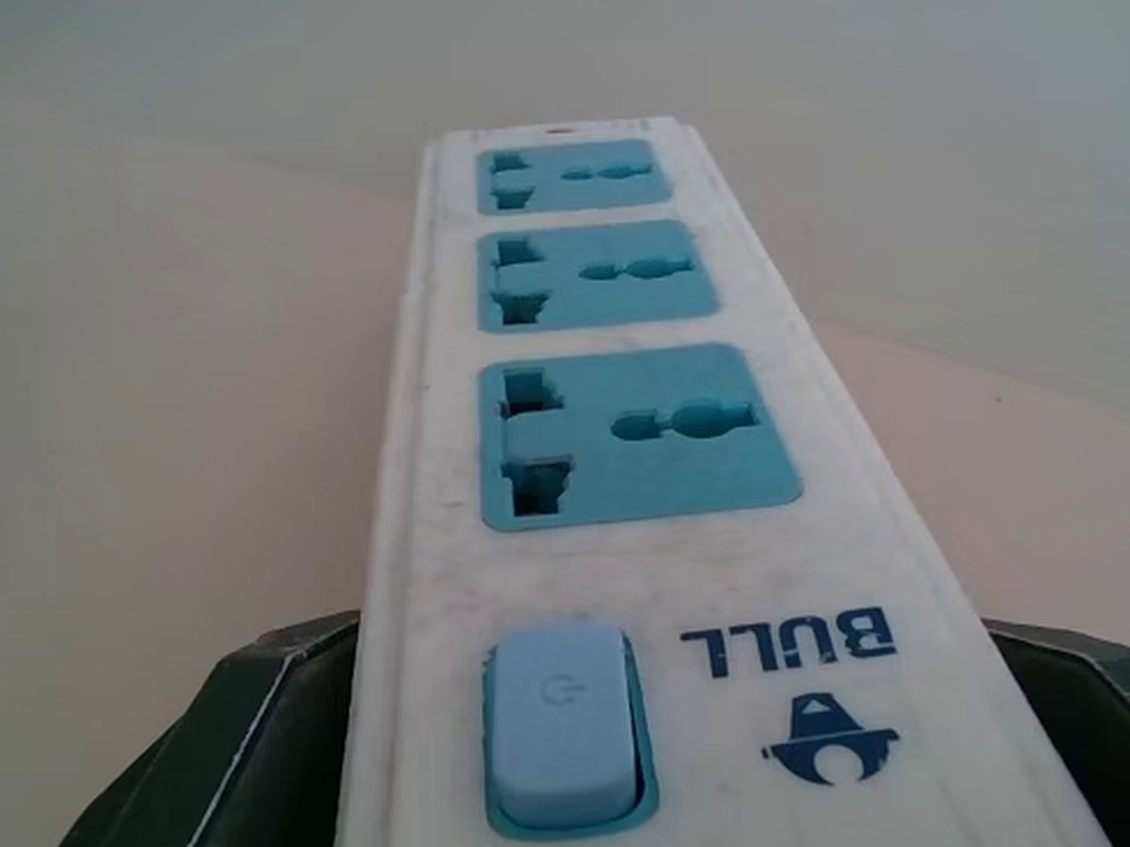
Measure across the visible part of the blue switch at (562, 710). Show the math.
Physical size ≈ 1.6 cm
Edges: (556, 623), (571, 834)
Size in the image = √((571 - 556)² + (834 - 623)²) = 212 px
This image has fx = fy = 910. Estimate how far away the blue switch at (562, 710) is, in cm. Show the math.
Depth = focal length · physical size / size in the image = 910 · 1.6 / 212 = 6.9 cm
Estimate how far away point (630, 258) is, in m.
0.12
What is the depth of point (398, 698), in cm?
7.1
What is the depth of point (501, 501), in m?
0.09
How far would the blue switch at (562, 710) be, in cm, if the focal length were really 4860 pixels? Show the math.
Depth = focal length · physical size / size in the image = 4860 · 1.6 / 212 = 36.7 cm
